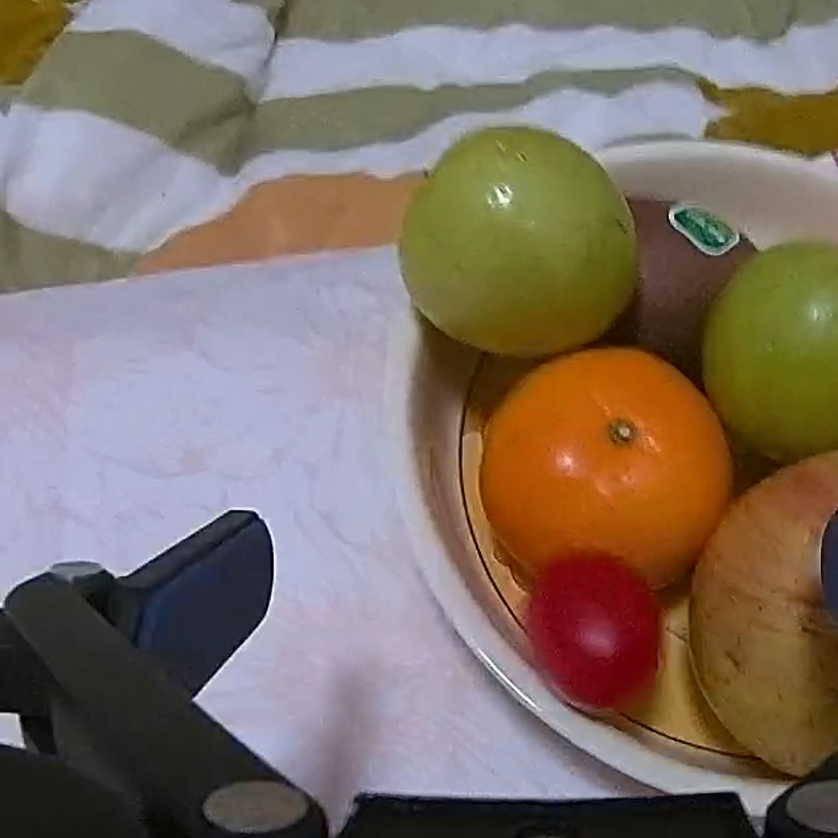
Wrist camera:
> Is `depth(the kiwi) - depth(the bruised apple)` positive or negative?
positive
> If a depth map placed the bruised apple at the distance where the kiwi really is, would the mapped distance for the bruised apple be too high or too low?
too high
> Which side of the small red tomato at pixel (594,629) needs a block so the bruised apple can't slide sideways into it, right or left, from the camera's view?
right
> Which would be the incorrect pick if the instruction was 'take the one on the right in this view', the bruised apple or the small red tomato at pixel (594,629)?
the small red tomato
